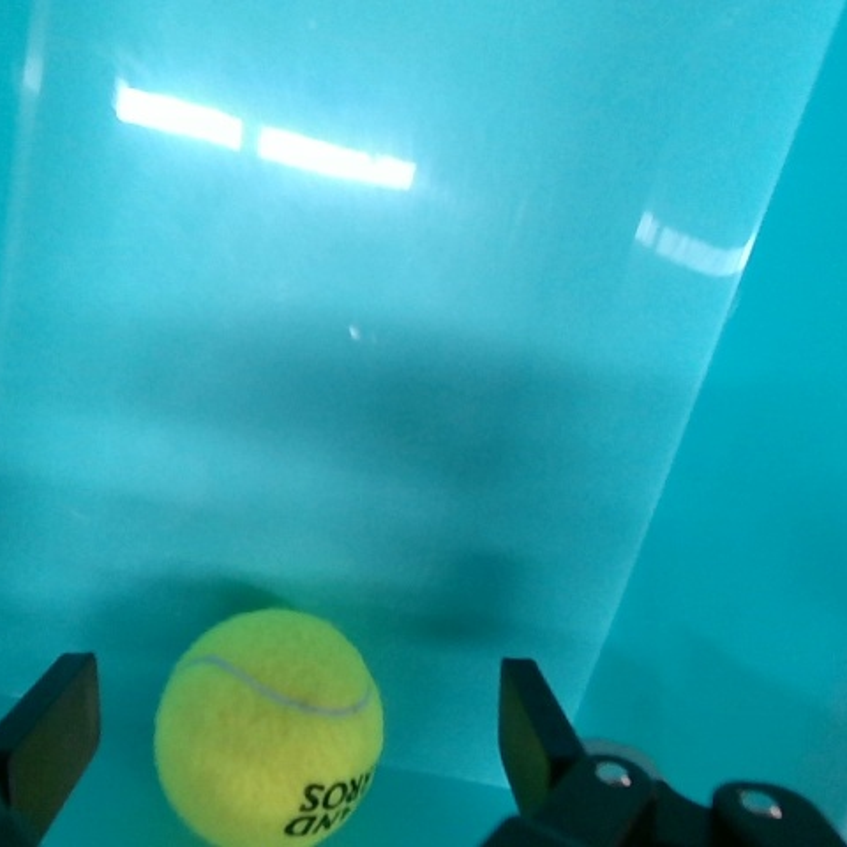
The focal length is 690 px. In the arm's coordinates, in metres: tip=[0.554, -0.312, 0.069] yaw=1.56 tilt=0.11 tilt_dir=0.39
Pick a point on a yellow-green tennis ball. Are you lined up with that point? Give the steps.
Yellow-green tennis ball: at (272, 724)
Where the gripper would land: (307, 560)
Offset right in the picture ≈ -0.010 m
Offset up in the picture ≈ -0.024 m
Picture right, in the arm's axes = (cos(yaw), sin(yaw)) = (cos(1.56), sin(1.56)) = (0.011, 1.000)
Picture up, in the arm's axes = (-sin(yaw), cos(yaw)) = (-1.000, 0.011)
Move = offset right × picture right + offset up × picture up = -0.010 × (0.011, 1.000) + (-0.024) × (-1.000, 0.011) = (0.024, -0.010) m
Target = tip + move = (0.554, -0.312) + (0.024, -0.010) = (0.578, -0.322) m
Length of the move = √(0.024² + (-0.010)²) = 0.026 m
Lined up (within 0.02 m)? 0.026 ≥ 0.02, so no
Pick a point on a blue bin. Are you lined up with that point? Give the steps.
Blue bin: at (770, 442)
Where the gripper would land: (307, 560)
Offset right in the picture ≈ 0.133 m
Offset up in the picture ≈ 0.046 m
Picture right, in the arm's axes = (cos(yaw), sin(yaw)) = (cos(1.56), sin(1.56)) = (0.011, 1.000)
Picture up, in the arm's axes = (-sin(yaw), cos(yaw)) = (-1.000, 0.011)
Move = offset right × picture right + offset up × picture up = 0.133 × (0.011, 1.000) + 0.046 × (-1.000, 0.011) = (-0.045, 0.134) m
Target = tip + move = (0.554, -0.312) + (-0.045, 0.134) = (0.509, -0.178) m
Length of the move = √((-0.045)² + 0.134²) = 0.141 m
Lined up (within 0.02 m)? 0.141 ≥ 0.02, so no
